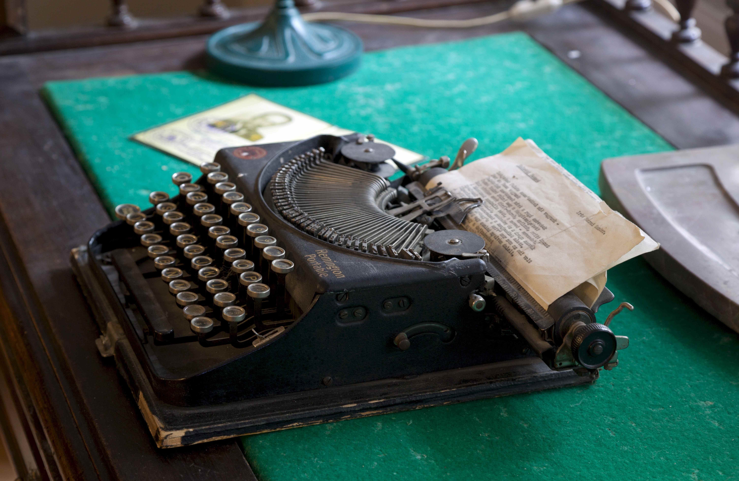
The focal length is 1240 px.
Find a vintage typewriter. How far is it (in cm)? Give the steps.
Position in the image: (320, 298)
Opposite edges: (80, 280), (617, 311)
Apparent size = √((617 − 80)² + (311 − 280)²) = 538 px
True size ≈ 33.0 cm
Distance = focal length × true size ÷ apparent size = 1240 × 33.0 ÷ 538 = 76.1 cm
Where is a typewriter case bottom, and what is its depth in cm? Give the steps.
Position in the image: (308, 339)
Opposite edges: (97, 317), (596, 372)
Apparent size = √((596 − 97)² + (372 − 317)²) = 502 px
True size ≈ 30.3 cm
Distance = focal length × true size ÷ apparent size = 1240 × 30.3 ÷ 502 = 74.8 cm
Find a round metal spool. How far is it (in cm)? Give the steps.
Position in the image: (453, 244)
Opposite edges: (423, 243), (484, 242)
Apparent size = √((484 − 423)² + (243 − 242)²) = 61 px
True size ≈ 3.7 cm
Distance = focal length × true size ÷ apparent size = 1240 × 3.7 ÷ 61 = 75.2 cm
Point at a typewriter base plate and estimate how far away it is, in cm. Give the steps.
Position in the image: (308, 401)
Opposite edges: (120, 372), (589, 383)
Apparent size = √((589 − 120)² + (383 − 372)²) = 469 px
True size ≈ 28.5 cm
Distance = focal length × true size ÷ apparent size = 1240 × 28.5 ÷ 469 = 75.4 cm
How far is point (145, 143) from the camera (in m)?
1.069
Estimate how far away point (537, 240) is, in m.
0.762
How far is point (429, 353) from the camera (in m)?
0.762
